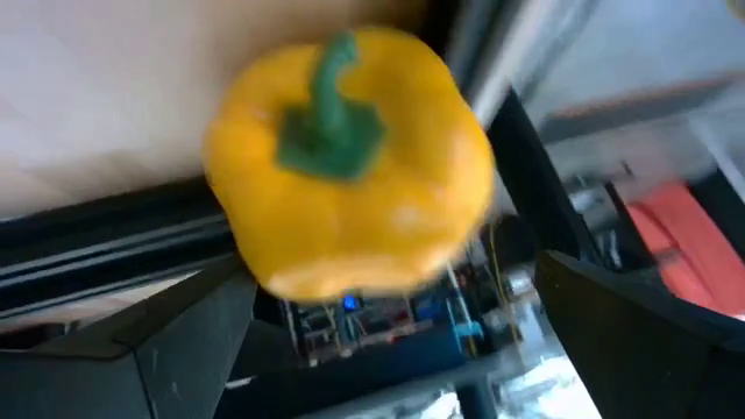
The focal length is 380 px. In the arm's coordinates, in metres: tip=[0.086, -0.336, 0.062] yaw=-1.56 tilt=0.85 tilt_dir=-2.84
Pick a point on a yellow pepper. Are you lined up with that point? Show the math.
Yellow pepper: pixel (350, 157)
Where the gripper would land if lowered straight down: (339, 82)
Error right in the image: about -0.009 m (measured parallel to the ground, though from here the point appears right of the landing spot)
Error up in the image: about 0.029 m (measured parallel to the ground, though from here the point appears below the landing spot)
Image right, in the arm's axes = (cos(yaw), sin(yaw)) = (cos(-1.56), sin(-1.56)) = (0.011, -1.000)
Image up, in the arm's axes = (-sin(yaw), cos(yaw)) = (1.000, 0.011)
Move = error right * image right + error up * image up = -0.009 * (0.011, -1.000) + 0.029 * (1.000, 0.011) = (0.029, 0.009) m
Goal = tip + move = (0.086, -0.336) + (0.029, 0.009) = (0.115, -0.327) m
Length of the move = sqrt(0.029^2 + 0.009^2) = 0.030 m
Lined up (within 0.02 m)? 0.030 >= 0.02, so no
